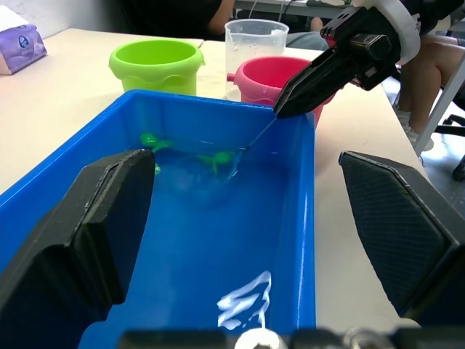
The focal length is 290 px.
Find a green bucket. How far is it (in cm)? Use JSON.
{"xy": [154, 74], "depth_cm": 34.1}
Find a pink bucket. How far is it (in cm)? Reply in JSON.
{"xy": [259, 87], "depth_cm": 29.7}
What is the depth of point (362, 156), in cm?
8.9
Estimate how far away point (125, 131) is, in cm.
30.1
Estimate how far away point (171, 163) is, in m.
0.325
